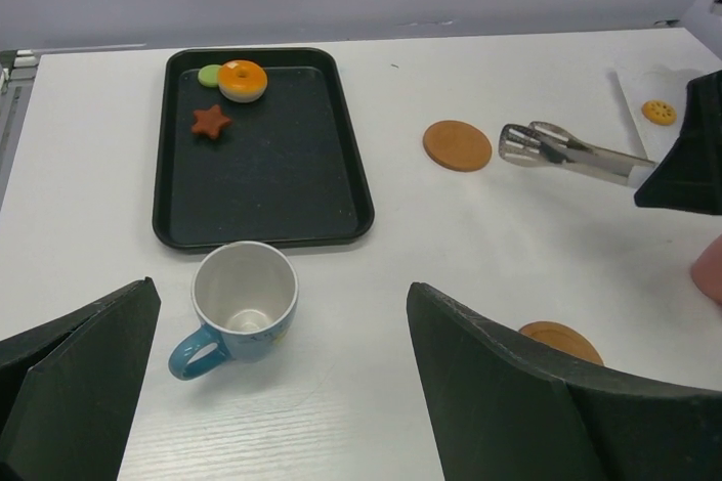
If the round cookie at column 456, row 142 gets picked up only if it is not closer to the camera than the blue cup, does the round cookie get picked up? Yes.
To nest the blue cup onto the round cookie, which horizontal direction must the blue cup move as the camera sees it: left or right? Right.
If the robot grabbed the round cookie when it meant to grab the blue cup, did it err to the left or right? Right.
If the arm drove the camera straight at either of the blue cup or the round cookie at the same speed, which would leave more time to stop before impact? The round cookie.
